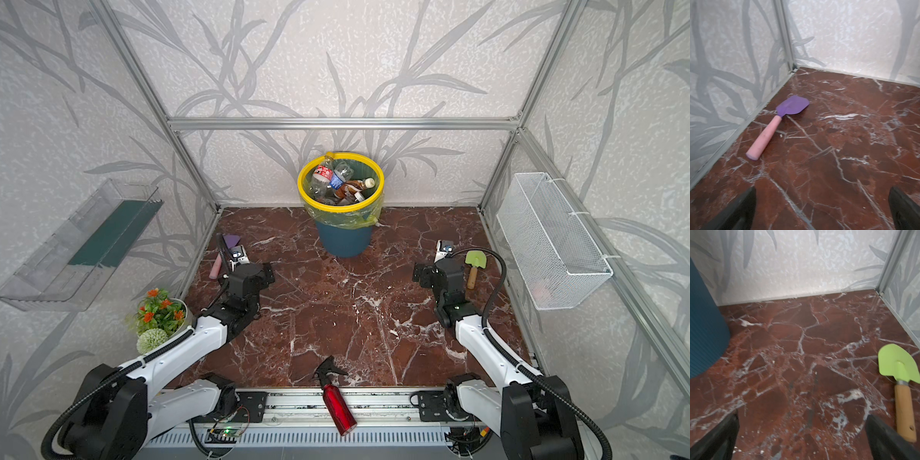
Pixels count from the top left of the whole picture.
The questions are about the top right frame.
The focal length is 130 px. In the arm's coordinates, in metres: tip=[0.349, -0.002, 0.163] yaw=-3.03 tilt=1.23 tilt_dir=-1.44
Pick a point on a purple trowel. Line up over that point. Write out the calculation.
Purple trowel: at (776, 126)
Spot straight below the gripper: (823, 229)
Offset right in the image ≈ -0.107 m
Offset up in the image ≈ 0.176 m
Image right, in the arm's axes = (cos(yaw), sin(yaw)) = (cos(-3.03), sin(-3.03)) = (-0.994, -0.111)
Image up, in the arm's axes = (-sin(yaw), cos(yaw)) = (0.111, -0.994)
Move = offset right · image right + offset up · image up = -0.107 · (-0.994, -0.111) + 0.176 · (0.111, -0.994) = (0.126, -0.163) m
New position = tip + move = (0.349, -0.002) + (0.126, -0.163) = (0.475, -0.165) m
Distance to move = √(0.126² + (-0.163)²) = 0.206 m
Lined up before the move (within 0.02 m)? 0.206 ≥ 0.02, so no
